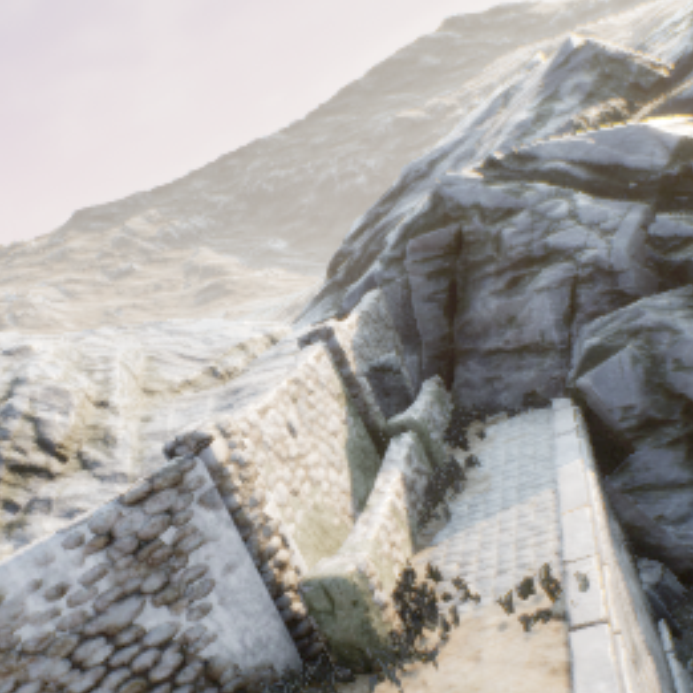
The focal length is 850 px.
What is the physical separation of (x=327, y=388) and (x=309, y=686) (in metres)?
5.70

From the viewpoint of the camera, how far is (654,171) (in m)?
17.0

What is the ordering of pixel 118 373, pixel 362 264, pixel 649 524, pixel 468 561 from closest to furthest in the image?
pixel 468 561 → pixel 649 524 → pixel 118 373 → pixel 362 264

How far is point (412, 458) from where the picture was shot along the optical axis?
14.1 m

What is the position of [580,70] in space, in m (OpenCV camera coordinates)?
(6.02, -7.22, 23.99)

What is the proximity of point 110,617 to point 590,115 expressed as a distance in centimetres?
1870

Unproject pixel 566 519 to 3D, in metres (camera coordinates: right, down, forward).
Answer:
(2.67, 2.18, 10.81)

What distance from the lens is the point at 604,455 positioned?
1534cm

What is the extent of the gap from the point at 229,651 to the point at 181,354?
1435cm

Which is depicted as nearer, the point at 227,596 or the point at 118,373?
the point at 227,596

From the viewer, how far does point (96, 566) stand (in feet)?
29.4

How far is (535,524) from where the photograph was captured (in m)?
11.4

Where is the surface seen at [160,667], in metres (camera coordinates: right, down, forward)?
(-2.10, 3.62, 9.14)

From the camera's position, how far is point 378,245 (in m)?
27.3

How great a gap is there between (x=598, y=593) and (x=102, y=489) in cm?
886

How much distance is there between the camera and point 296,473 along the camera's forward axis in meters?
11.6

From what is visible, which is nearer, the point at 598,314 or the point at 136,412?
the point at 598,314

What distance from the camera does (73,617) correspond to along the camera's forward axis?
8.83 m

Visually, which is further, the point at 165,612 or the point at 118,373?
the point at 118,373

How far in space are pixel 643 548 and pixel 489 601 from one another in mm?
6210

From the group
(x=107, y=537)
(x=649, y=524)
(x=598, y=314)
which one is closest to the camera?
(x=107, y=537)

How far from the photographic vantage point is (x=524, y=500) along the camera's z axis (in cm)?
1235

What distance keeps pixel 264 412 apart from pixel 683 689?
6821mm
